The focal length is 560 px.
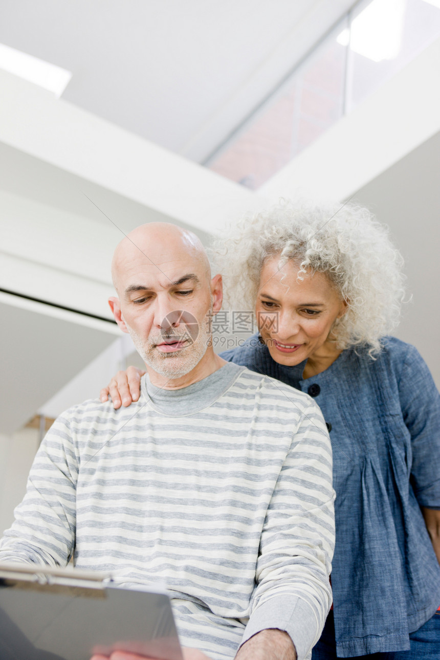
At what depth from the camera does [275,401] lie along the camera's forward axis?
42.3 inches

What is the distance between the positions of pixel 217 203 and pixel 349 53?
135cm

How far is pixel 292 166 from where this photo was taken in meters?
2.12

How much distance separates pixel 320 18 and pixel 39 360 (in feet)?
7.70

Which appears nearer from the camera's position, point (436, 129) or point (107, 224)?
point (436, 129)

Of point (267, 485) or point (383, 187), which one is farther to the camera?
point (383, 187)

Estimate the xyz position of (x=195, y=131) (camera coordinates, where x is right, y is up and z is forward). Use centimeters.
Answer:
(-17, 133, 376)

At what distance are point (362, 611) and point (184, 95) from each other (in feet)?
10.2

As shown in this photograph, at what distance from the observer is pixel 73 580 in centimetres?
54

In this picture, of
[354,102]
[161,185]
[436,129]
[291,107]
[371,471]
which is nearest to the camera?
[371,471]

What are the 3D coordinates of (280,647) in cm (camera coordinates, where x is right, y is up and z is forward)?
(8, -40, 71)

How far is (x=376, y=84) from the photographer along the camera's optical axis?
95.7 inches

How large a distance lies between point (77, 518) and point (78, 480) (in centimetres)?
7

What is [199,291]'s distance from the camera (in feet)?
3.77

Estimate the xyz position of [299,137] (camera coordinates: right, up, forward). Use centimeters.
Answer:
(43, 104, 304)

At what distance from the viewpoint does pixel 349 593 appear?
1.20 metres

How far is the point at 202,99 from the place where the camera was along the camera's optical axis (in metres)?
3.53

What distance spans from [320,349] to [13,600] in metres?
1.00

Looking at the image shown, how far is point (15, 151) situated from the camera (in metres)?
1.70

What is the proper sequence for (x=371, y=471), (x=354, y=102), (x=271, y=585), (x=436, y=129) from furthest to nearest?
(x=354, y=102)
(x=436, y=129)
(x=371, y=471)
(x=271, y=585)

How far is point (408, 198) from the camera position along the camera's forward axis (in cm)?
174

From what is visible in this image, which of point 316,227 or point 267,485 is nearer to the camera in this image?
point 267,485

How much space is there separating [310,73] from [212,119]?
75cm
